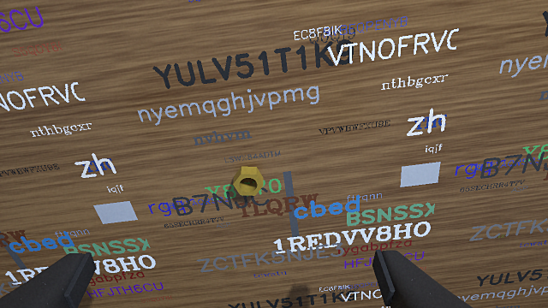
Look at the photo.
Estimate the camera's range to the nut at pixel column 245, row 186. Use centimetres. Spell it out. eighteen centimetres
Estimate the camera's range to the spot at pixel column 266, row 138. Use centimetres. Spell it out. seventeen centimetres
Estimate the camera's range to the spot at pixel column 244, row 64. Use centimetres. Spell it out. fifteen centimetres
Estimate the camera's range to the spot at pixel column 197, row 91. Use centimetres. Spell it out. sixteen centimetres
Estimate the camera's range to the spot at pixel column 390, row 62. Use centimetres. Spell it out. fifteen centimetres
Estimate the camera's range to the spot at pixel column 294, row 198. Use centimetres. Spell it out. nineteen centimetres
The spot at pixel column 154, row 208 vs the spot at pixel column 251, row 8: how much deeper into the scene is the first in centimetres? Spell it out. five centimetres
